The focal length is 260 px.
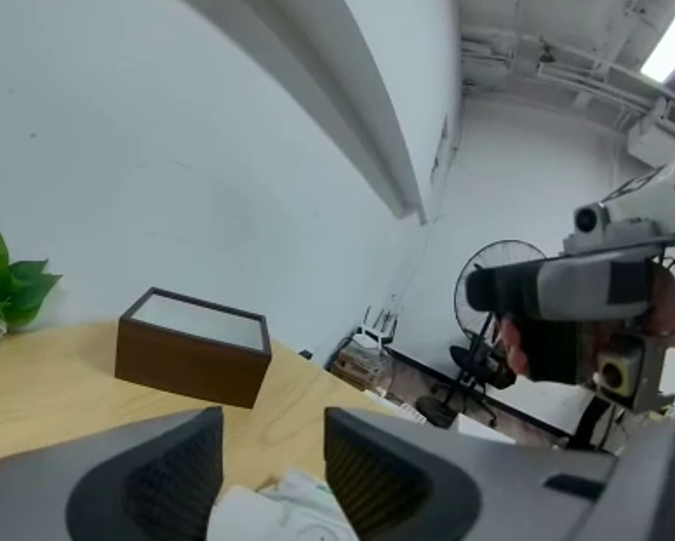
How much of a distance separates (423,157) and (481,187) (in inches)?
59.46

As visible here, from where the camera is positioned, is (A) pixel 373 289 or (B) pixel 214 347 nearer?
(B) pixel 214 347

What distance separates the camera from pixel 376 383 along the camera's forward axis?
1.844 metres

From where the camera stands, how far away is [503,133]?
2583mm

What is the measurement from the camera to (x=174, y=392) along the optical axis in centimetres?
29.0

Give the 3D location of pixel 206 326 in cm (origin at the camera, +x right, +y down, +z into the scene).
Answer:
(-20.7, 9.0, 37.7)

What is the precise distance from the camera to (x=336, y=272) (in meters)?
1.346

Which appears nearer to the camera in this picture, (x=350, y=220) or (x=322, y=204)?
(x=322, y=204)

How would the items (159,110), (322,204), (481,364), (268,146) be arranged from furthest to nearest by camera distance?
(481,364) → (322,204) → (268,146) → (159,110)

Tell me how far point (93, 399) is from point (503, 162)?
340.3 cm

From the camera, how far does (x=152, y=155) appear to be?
35.8 centimetres

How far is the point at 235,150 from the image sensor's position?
523 millimetres

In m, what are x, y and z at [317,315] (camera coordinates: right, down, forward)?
(-0.097, 0.229, 1.314)

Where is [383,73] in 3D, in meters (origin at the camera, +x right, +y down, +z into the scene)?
(0.156, -0.568, 0.681)

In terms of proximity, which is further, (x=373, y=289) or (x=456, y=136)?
(x=456, y=136)

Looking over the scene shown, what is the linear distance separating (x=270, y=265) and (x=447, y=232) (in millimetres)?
2388

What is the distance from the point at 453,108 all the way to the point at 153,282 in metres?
2.737

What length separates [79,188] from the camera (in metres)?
0.264

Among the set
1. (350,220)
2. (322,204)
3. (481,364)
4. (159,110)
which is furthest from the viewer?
(481,364)

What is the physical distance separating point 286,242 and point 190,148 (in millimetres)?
454

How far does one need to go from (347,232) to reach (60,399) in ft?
3.979

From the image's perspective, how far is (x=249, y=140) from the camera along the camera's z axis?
1.799ft

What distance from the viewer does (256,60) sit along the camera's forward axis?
1.559 feet
